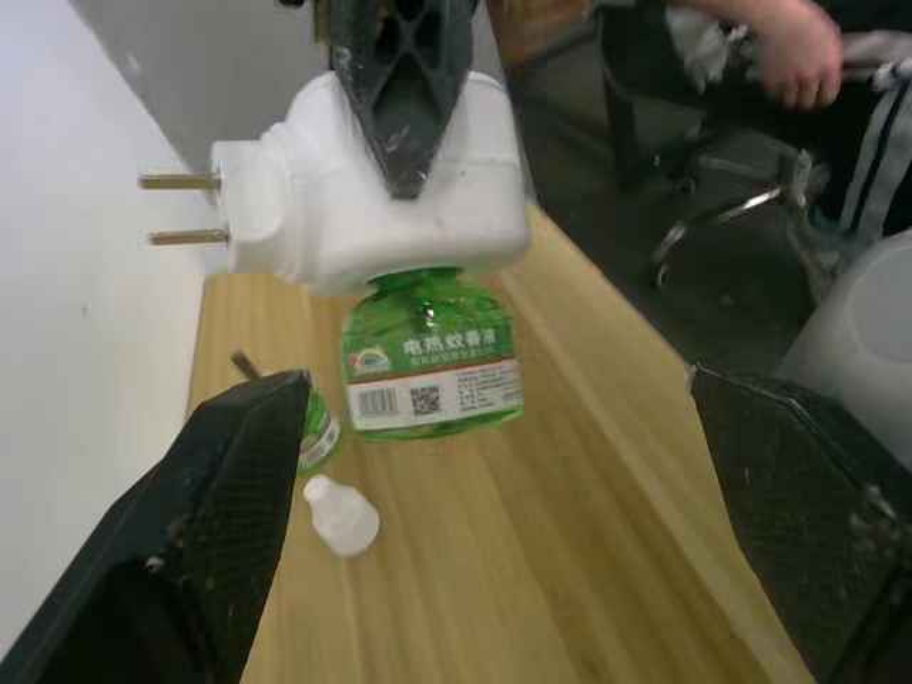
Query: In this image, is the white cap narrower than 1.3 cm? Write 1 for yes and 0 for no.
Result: 0
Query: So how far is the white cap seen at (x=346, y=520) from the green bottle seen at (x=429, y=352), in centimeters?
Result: 15.2
